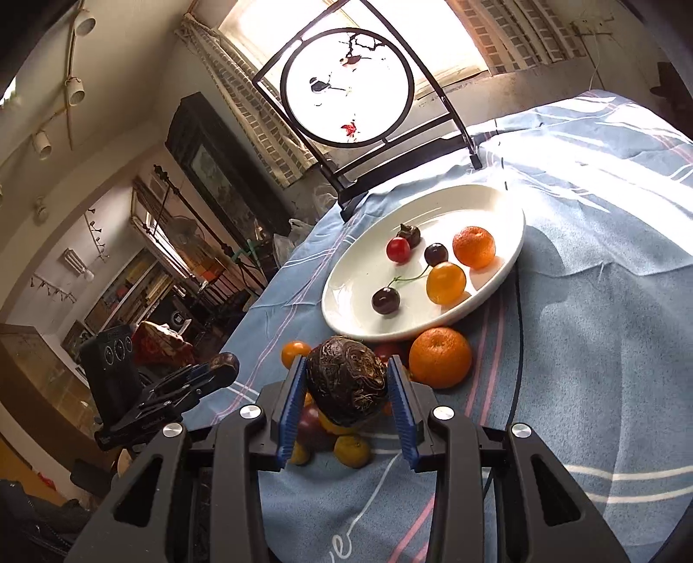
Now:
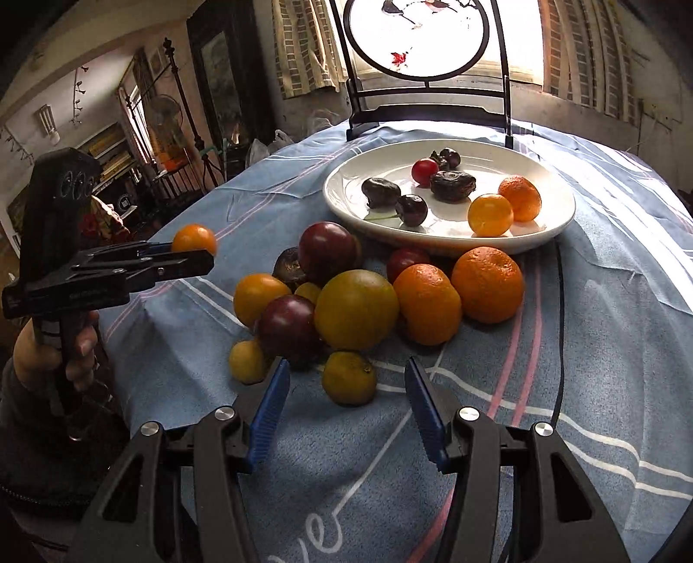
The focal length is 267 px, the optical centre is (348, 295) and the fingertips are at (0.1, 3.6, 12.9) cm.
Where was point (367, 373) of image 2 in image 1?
[359, 446]
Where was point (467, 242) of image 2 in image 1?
[421, 327]
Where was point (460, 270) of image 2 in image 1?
[411, 358]
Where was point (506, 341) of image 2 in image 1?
[466, 396]
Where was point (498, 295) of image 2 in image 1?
[438, 371]
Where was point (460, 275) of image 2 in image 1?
[411, 363]
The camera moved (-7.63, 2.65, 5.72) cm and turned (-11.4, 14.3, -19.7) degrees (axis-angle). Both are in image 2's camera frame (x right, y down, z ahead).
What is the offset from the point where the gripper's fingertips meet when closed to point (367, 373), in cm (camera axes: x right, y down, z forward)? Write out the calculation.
Match in image 1: (359, 446)
Lens distortion: significant, but it mostly cancels in the depth
With the camera's turn undone = (359, 446) rotated by (11.4, -14.3, 19.7) degrees = (253, 372)
Disparity in x = 253 - 367 = -114 px
Pixels from centre = 253 - 348 = -95 px
Depth = (focal length * move right - pixels from centre * move ahead) / disparity = (267 * (-7.63) - (-95) * 5.72) / (-114) = (-2037.21 - (-543.4)) / (-114) = -1493.81 / (-114) = 13.1 cm
Right of the camera ≈ 1.0 cm
Down from the camera ≈ 4.0 cm
Offset = (right, down, depth) - fingertips = (1.0, 4.0, 13.1) - (0.1, 3.6, 12.9) = (0.9, 0.4, 0.2) cm
Would the fingertips close on that exact spot? yes
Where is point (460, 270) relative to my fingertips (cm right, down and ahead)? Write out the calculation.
Match in image 1: (411, 358)
Lens distortion: small
With the camera's turn undone = (411, 358) rotated by (11.4, -14.3, 19.7) degrees = (329, 309)
Disparity in x = 329 - 460 = -131 px
Pixels from centre = 329 - 348 = -19 px
Depth = (focal length * move right - pixels from centre * move ahead) / disparity = (267 * (-7.63) - (-19) * 5.72) / (-131) = (-2037.21 - (-108.68)) / (-131) = -1928.53 / (-131) = 14.7 cm
Right of the camera ≈ 6.6 cm
Down from the camera ≈ -1.5 cm
Offset = (right, down, depth) - fingertips = (6.6, -1.5, 14.7) - (0.1, 3.6, 12.9) = (6.5, -5.1, 1.8) cm
Would the fingertips close on that exact spot? no
